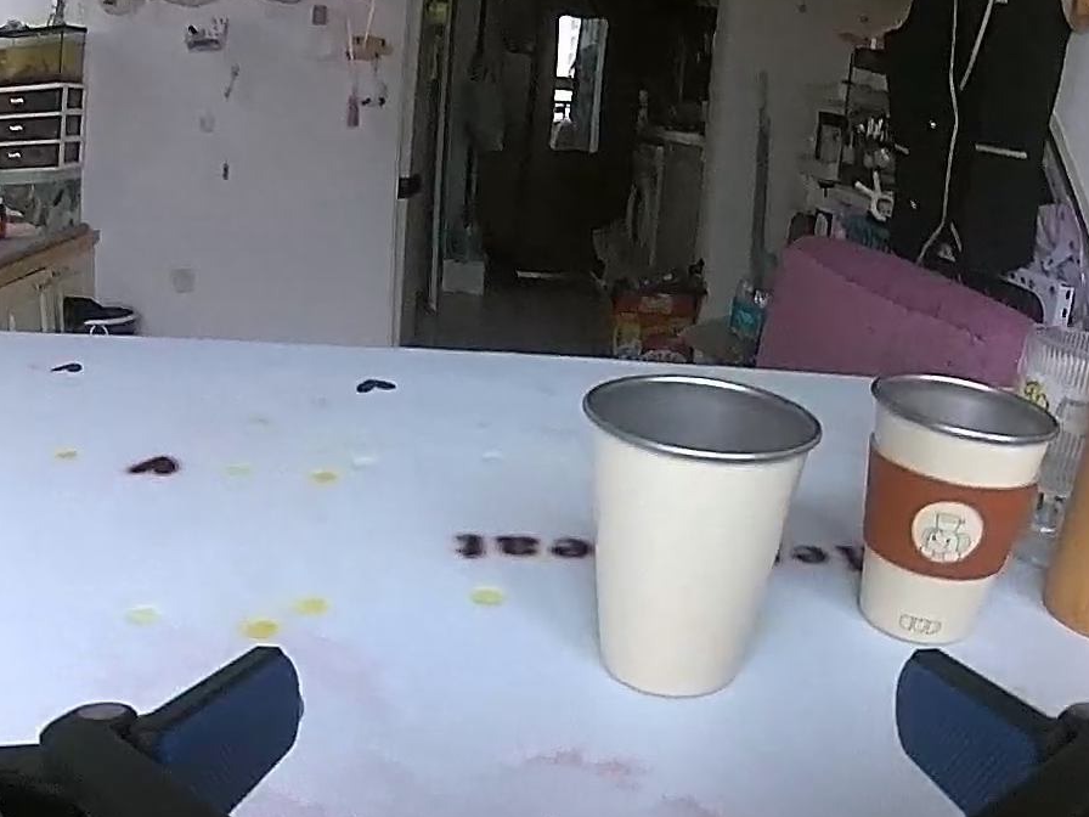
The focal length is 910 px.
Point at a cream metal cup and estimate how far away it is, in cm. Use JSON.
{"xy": [692, 537], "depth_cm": 29.2}
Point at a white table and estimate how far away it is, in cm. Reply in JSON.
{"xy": [114, 556], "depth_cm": 36.9}
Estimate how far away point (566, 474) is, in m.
0.507
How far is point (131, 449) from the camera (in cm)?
48.1
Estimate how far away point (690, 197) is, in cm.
344.0
